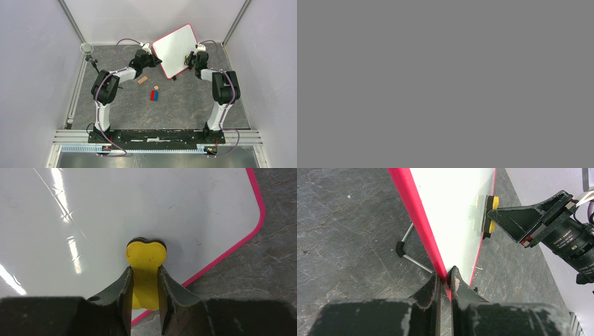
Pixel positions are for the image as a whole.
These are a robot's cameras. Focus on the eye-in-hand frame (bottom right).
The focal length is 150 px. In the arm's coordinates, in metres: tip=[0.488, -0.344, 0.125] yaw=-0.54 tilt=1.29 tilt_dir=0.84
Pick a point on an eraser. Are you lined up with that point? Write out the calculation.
Eraser: at (495, 202)
Where the gripper would land if lowered straight down: (406, 285)
Gap right in the picture ≈ 0.130 m
Gap up in the picture ≈ 0.156 m
Picture right, in the arm's axes = (cos(yaw), sin(yaw)) = (cos(-0.54), sin(-0.54)) = (0.858, -0.514)
Picture up, in the arm's axes = (-sin(yaw), cos(yaw)) = (0.514, 0.858)
Move = gap right × picture right + gap up × picture up = 0.130 × (0.858, -0.514) + 0.156 × (0.514, 0.858) = (0.192, 0.067) m
Target = tip + move = (0.488, -0.344) + (0.192, 0.067) = (0.680, -0.277) m
Length of the move = √(0.192² + 0.067²) = 0.203 m
Lined up (within 0.02 m)? 0.203 ≥ 0.02, so no
